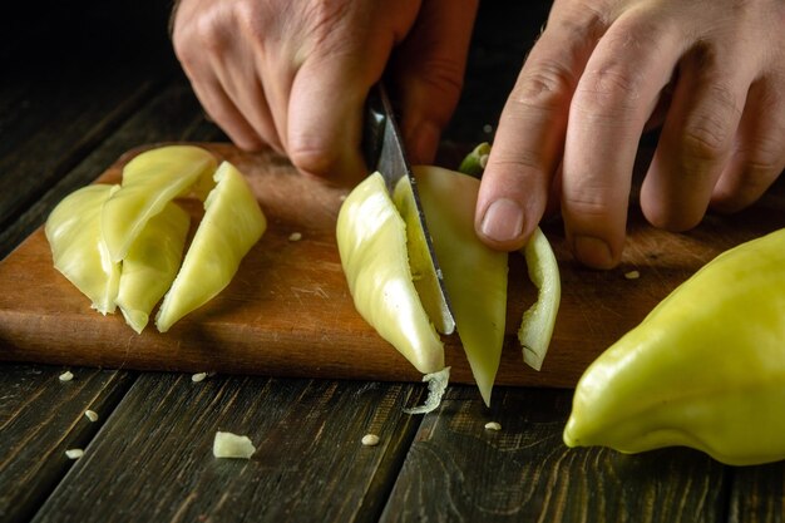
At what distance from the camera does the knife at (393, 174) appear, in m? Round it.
0.61 meters
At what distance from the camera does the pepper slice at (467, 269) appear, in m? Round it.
0.56 meters
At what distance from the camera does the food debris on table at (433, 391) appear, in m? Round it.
0.53 meters
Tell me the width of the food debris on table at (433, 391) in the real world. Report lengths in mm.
7 millimeters
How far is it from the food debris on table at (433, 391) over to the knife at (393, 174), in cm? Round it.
11 centimeters
